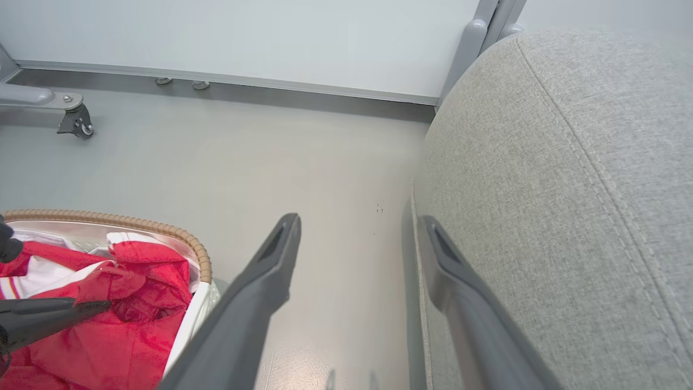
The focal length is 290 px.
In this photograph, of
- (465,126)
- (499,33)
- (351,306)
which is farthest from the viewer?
(499,33)

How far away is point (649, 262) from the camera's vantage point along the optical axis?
128 millimetres

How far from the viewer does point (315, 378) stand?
36.7cm

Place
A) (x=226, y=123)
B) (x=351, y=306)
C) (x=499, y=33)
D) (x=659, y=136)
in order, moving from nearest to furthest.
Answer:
(x=659, y=136)
(x=351, y=306)
(x=499, y=33)
(x=226, y=123)

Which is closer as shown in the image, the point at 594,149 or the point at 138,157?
the point at 594,149

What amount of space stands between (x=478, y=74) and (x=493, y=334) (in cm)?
28.3

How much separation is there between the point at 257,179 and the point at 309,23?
11.65 inches

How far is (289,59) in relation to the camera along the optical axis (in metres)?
0.58

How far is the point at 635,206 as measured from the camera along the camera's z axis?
0.470 feet

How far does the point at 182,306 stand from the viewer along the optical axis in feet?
0.98

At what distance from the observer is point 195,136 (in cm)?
60.8

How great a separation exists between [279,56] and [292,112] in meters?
0.13

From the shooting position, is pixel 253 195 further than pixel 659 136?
Yes

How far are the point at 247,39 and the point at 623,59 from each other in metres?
0.55

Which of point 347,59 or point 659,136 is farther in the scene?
point 347,59

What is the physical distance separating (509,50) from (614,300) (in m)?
0.23

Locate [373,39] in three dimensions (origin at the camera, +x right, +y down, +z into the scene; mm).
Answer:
(49, -285, 538)

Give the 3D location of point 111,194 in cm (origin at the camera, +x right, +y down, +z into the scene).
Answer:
(-41.4, -0.2, 50.9)

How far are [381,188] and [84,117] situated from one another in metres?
0.60

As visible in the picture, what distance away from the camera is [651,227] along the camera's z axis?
135mm

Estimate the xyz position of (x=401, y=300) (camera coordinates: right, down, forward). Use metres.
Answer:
(0.083, 0.158, 0.434)

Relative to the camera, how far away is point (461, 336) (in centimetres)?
7.0

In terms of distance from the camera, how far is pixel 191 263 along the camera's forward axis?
318 millimetres
